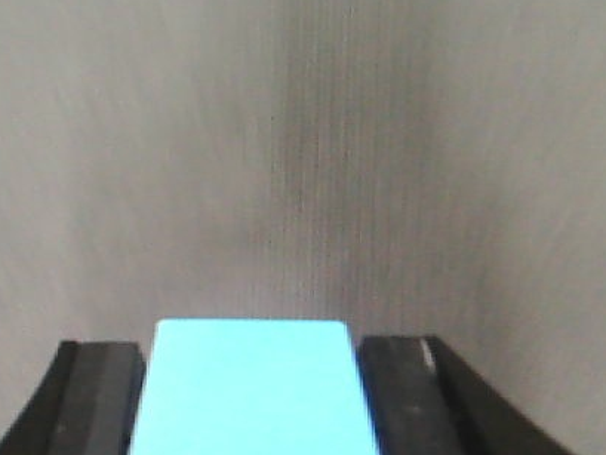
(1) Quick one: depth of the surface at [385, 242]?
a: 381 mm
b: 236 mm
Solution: b
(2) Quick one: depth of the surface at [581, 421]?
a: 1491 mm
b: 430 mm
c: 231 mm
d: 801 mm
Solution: c
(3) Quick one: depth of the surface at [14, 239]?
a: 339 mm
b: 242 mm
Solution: b
